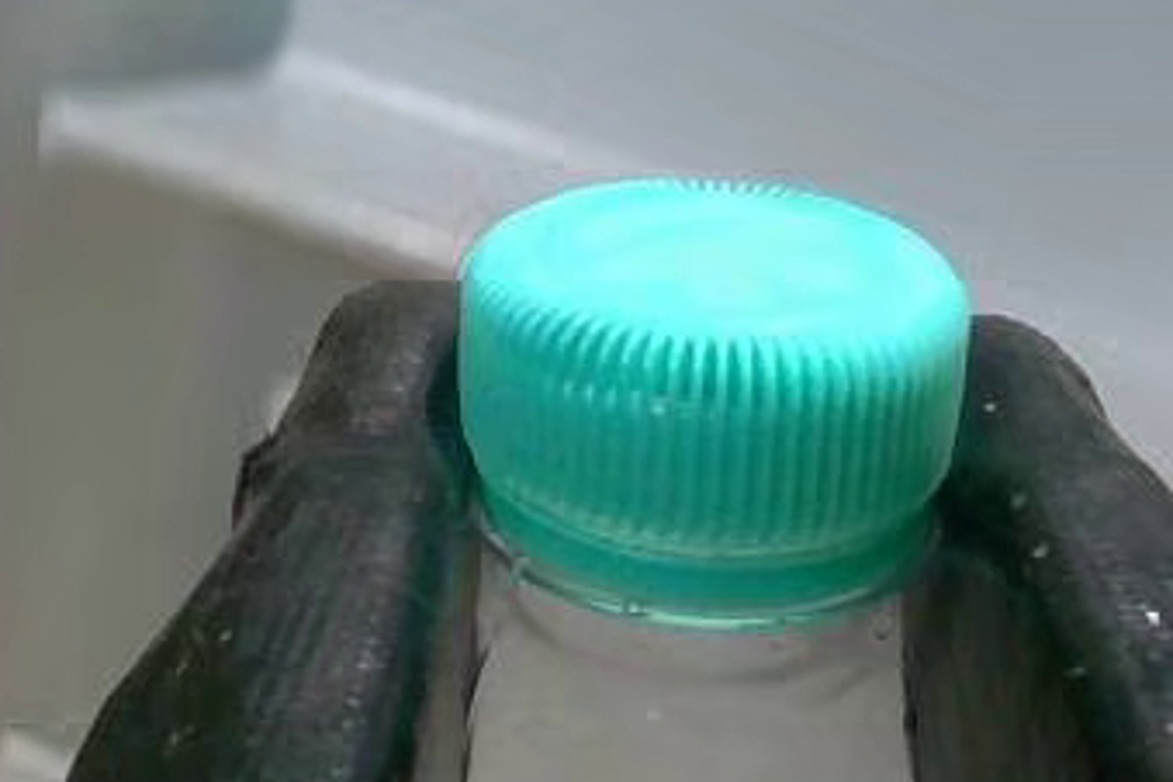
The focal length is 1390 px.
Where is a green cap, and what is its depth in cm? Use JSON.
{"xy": [714, 371], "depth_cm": 7.0}
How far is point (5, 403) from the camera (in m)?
0.396
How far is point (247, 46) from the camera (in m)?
0.373
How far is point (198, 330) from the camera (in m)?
0.394
